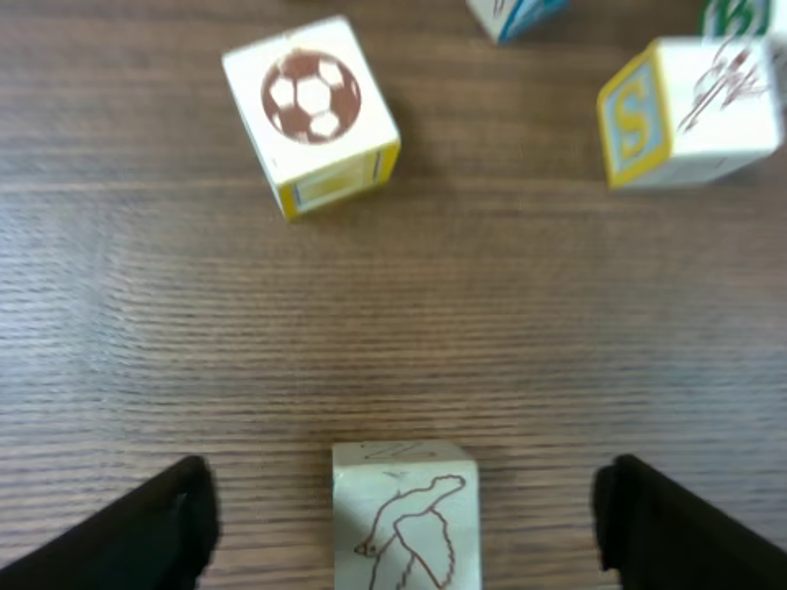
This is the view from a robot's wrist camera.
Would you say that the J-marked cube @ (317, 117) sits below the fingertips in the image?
No.
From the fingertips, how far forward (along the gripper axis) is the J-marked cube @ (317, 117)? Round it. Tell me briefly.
About 5 cm along the axis.
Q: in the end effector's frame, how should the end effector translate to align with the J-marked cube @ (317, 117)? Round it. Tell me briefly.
2 cm left and 6 cm up, roughly.
